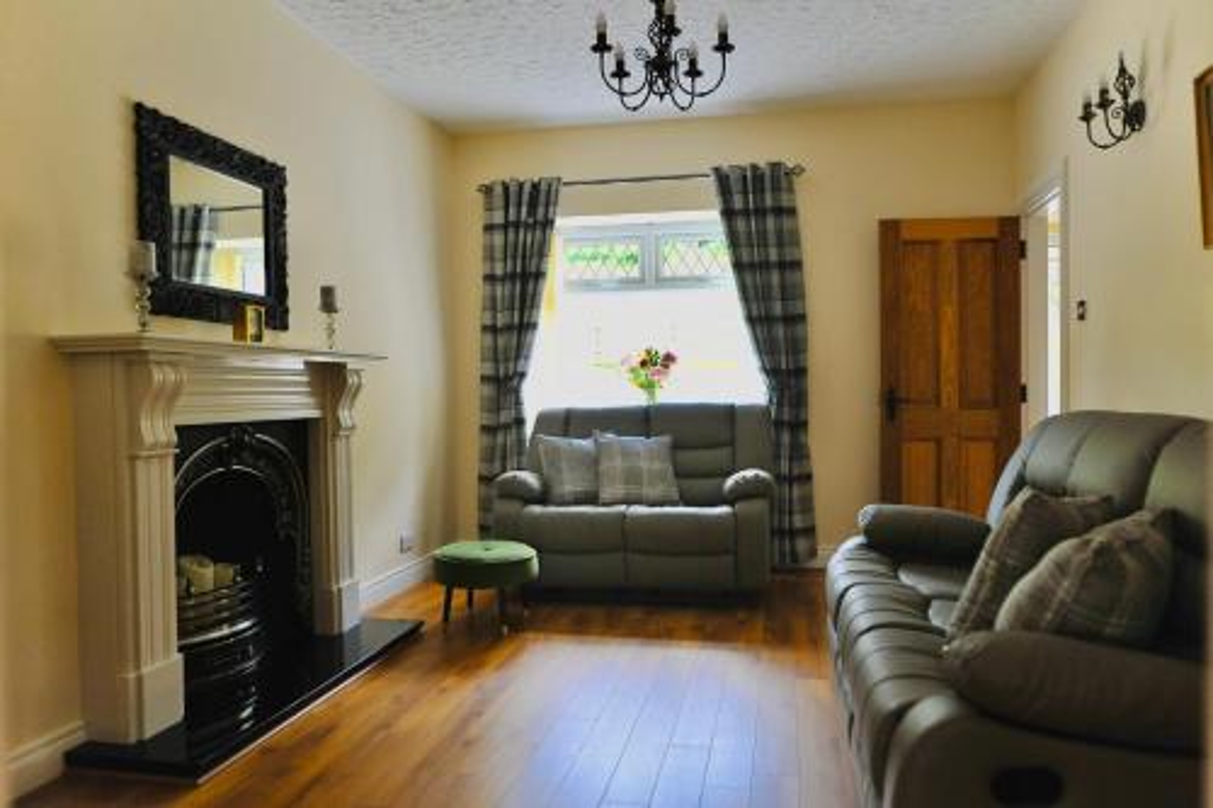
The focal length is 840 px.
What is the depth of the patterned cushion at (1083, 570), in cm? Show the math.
Endpoints: (1002, 602), (1168, 601)
Physical span ≈ 32.6 cm
Span in pixels = sqrt((1168 - 1002)^2 + (602 - 601)^2) = 166 px
Distance = focal length * physical span / span in pixels = 840 * 32.6 / 166 = 165.0 cm
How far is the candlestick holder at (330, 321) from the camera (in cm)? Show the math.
Endpoints: (326, 284), (334, 350)
Physical span ≈ 29.3 cm
Span in pixels = sqrt((334 - 326)^2 + (350 - 284)^2) = 66 px
Distance = focal length * physical span / span in pixels = 840 * 29.3 / 66 = 372.9 cm
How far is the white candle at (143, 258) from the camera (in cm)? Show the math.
Endpoints: (143, 240), (143, 280)
Physical span ≈ 12.5 cm
Span in pixels = 280 - 240 = 40 px
Distance = focal length * physical span / span in pixels = 840 * 12.5 / 40 = 262.5 cm
